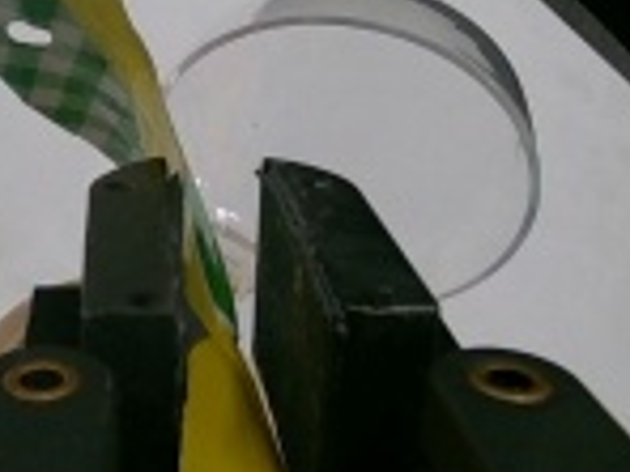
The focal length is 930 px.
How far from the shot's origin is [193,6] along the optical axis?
15.10 inches

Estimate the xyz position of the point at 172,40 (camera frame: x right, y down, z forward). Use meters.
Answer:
(-0.058, -0.079, 0.371)

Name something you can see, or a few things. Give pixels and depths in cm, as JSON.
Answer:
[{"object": "dish", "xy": [380, 121], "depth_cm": 19.2}]

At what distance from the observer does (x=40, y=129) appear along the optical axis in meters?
0.325

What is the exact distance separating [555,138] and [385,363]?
406 mm

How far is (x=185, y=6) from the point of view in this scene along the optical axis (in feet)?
1.250

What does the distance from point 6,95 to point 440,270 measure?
187 mm

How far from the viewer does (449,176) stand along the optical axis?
196mm

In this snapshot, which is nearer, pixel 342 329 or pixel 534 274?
pixel 342 329

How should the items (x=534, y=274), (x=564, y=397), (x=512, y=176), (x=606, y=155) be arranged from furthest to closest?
(x=606, y=155)
(x=534, y=274)
(x=512, y=176)
(x=564, y=397)

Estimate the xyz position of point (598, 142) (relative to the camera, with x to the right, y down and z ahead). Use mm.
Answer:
(134, -46, 485)

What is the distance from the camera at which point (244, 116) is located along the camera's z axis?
0.642 feet

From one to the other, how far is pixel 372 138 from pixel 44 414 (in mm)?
136

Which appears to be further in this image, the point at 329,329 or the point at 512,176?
the point at 512,176

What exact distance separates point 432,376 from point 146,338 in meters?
0.024

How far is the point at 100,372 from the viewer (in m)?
0.074

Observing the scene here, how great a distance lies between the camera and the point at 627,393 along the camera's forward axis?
43.5 centimetres

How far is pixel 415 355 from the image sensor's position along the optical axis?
3.27 inches
